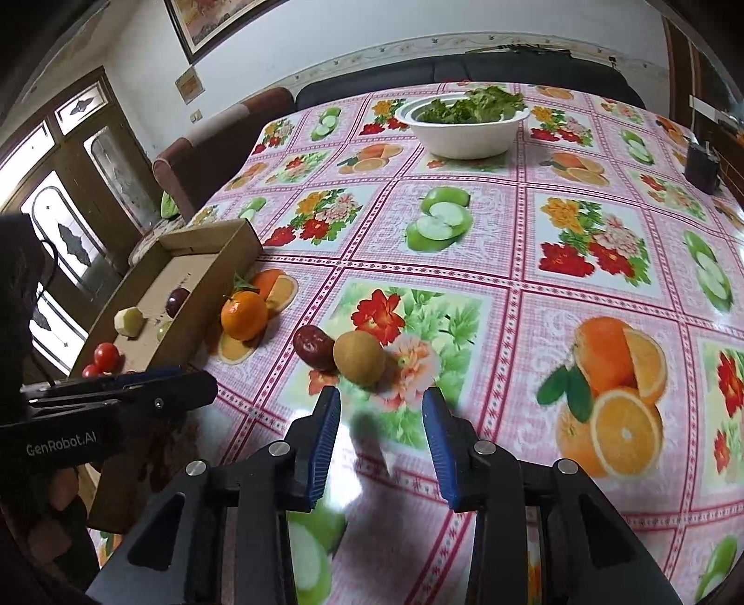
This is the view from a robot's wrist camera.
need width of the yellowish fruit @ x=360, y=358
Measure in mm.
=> I'd estimate 24 mm.
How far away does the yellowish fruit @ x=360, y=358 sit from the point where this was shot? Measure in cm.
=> Maybe 13.2 cm.
